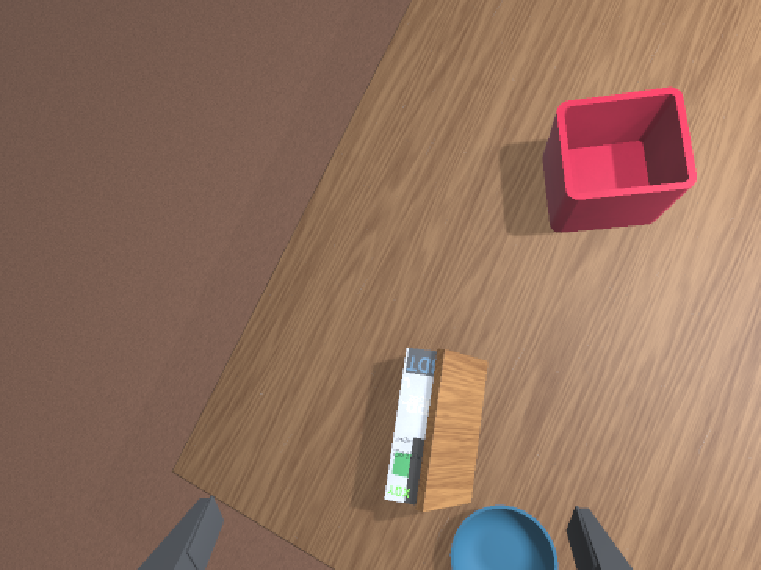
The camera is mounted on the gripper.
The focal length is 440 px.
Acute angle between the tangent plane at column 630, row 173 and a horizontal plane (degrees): 0
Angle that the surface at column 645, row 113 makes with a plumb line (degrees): 0
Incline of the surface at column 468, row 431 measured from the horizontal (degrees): 59
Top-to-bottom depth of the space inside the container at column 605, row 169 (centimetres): 8
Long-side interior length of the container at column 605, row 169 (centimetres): 10
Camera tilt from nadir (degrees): 18
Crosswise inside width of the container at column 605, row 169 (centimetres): 9
